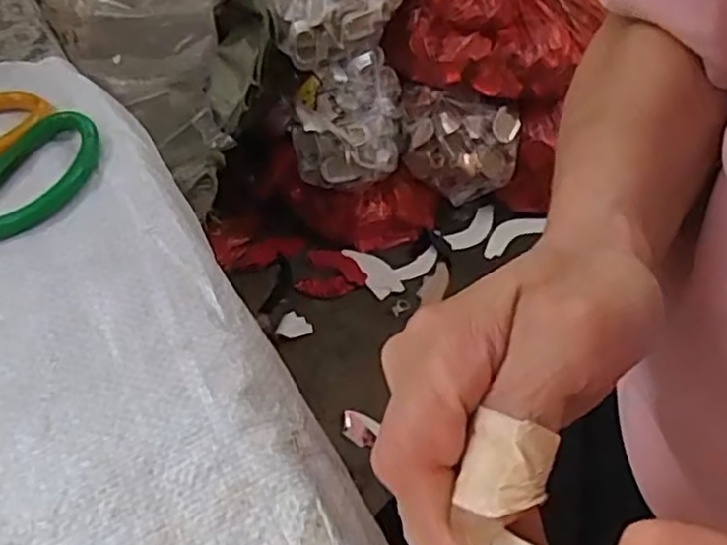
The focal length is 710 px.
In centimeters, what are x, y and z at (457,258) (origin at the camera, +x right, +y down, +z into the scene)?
(16.0, -2.7, 118.7)

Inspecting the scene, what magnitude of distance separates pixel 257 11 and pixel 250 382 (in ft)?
2.92

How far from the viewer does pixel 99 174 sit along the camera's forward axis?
0.36m

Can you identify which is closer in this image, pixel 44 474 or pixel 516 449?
pixel 516 449

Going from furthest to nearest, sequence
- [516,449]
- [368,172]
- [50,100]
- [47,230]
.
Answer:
[368,172], [50,100], [47,230], [516,449]

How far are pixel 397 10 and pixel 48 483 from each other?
953mm

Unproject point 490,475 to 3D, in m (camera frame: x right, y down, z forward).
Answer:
(0.031, 0.048, 0.173)

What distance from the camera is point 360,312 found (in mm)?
1136

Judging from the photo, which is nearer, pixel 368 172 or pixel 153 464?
pixel 153 464

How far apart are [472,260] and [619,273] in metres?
1.00

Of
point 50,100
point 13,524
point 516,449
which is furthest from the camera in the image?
point 50,100

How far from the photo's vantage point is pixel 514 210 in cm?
123.4

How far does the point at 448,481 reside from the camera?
178 mm

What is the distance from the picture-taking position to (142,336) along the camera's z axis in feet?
1.02

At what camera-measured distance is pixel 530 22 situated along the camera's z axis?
1064 millimetres

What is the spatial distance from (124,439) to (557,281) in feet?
0.60

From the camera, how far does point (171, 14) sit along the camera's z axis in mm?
919

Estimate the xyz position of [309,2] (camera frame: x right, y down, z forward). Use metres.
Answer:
(-0.078, -0.399, 1.019)

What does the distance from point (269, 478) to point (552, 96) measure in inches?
38.32

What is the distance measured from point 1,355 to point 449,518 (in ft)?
0.73

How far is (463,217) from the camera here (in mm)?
1220

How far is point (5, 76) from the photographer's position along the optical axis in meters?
0.41

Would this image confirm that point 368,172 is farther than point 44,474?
Yes
